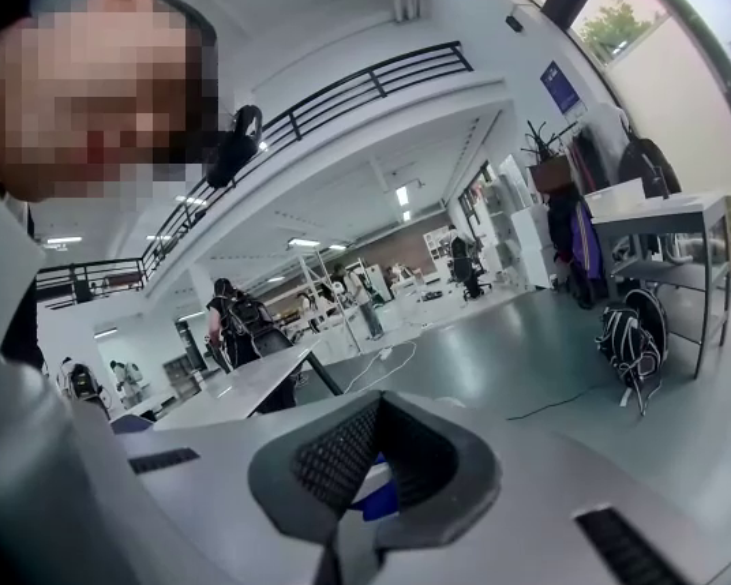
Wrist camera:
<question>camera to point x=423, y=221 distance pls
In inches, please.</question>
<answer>~211.1 in.</answer>
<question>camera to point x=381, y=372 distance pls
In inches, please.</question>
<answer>~76.2 in.</answer>
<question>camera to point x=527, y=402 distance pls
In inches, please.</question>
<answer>~30.7 in.</answer>
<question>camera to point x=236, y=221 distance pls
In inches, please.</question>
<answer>~106.7 in.</answer>
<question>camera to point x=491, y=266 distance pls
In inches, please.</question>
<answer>~163.3 in.</answer>
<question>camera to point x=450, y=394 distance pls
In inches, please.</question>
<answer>~46.2 in.</answer>
